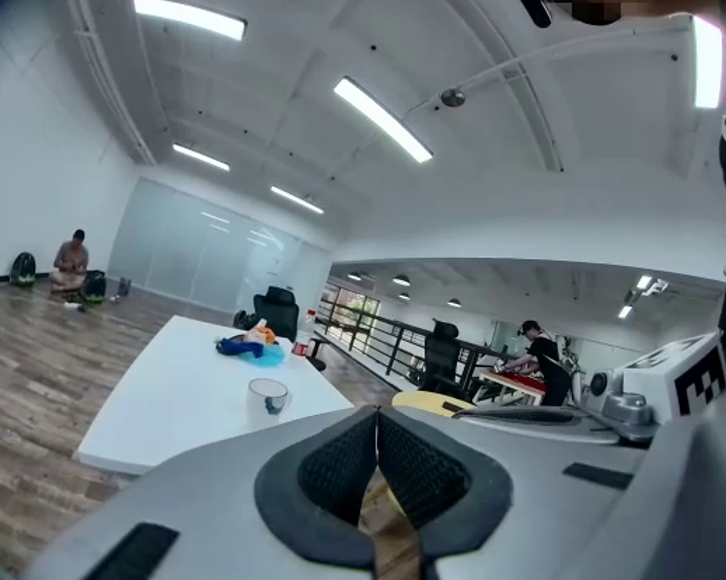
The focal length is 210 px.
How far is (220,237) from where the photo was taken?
455.6 cm

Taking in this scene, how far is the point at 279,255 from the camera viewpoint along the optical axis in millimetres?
5416

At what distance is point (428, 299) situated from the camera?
18.530 ft

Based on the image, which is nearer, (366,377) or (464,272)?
(366,377)

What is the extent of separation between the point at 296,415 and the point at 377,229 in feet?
15.514

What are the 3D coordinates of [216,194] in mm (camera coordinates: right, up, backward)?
(-3553, 2349, -4404)

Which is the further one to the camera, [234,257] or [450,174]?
[234,257]

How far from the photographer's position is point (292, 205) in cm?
547.5

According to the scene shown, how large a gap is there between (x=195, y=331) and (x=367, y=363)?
135.06 inches

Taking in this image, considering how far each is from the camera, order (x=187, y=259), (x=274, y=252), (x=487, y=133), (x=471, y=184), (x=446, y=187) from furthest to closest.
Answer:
(x=274, y=252) > (x=187, y=259) > (x=446, y=187) > (x=471, y=184) > (x=487, y=133)

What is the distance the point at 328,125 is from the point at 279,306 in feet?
10.405

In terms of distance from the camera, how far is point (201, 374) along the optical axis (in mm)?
488

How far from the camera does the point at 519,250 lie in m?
2.173

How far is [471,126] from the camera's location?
2.200 m

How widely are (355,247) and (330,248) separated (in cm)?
105.2

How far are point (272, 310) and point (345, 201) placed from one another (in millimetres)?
4247

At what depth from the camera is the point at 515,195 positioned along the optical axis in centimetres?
235.1

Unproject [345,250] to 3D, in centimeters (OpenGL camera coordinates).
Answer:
(-48.9, 111.0, -582.4)

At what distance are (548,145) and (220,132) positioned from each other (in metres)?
5.802

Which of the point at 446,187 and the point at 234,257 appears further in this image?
the point at 234,257

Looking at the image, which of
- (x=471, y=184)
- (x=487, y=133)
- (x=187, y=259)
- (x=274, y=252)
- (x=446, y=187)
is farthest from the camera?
(x=274, y=252)

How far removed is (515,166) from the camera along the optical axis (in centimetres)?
241.7

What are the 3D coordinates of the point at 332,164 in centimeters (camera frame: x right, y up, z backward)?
(-67.5, 273.0, -425.8)
